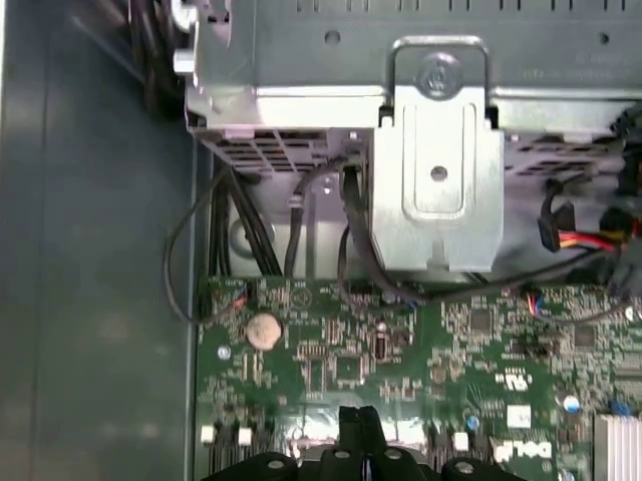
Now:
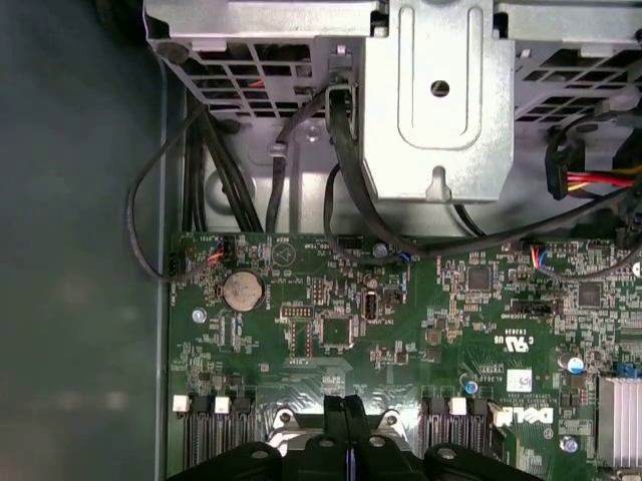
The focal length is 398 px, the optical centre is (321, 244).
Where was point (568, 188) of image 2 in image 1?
[560, 244]
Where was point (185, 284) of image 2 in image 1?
[211, 324]
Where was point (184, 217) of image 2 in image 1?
[210, 261]
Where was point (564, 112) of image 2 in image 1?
[558, 170]
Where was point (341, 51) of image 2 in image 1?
[353, 136]
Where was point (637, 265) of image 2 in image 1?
[629, 309]
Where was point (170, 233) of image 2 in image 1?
[198, 277]
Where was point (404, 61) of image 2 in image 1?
[408, 150]
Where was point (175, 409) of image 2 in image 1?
[202, 439]
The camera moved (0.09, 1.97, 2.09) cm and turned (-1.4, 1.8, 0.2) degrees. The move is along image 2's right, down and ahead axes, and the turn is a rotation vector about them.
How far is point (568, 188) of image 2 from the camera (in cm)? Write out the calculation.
Match in image 1: (560, 244)
Lens distortion: small
Corrected for the turn = (560, 244) rotated by (1.4, -1.8, -0.2) degrees = (543, 234)
Disparity in y = 234 - 188 = 46 px
Pixels from centre = 234 - 244 = -10 px
Depth = (focal length * move down - pixels from centre * move ahead) / disparity = (398 * 1.97 - (-10) * 2.09) / 46 = (784.06 - (-20.9)) / 46 = 804.96 / 46 = 17.5 cm
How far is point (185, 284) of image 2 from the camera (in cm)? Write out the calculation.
Match in image 1: (211, 324)
Lens distortion: small
Corrected for the turn = (211, 324) rotated by (1.4, -1.8, -0.2) degrees = (198, 315)
Disparity in y = 315 - 284 = 31 px
Pixels from centre = 315 - 244 = 71 px
Depth = (focal length * move down - pixels from centre * move ahead) / disparity = (398 * 1.97 - 71 * 2.09) / 31 = (784.06 - 148.39) / 31 = 635.67 / 31 = 20.5 cm
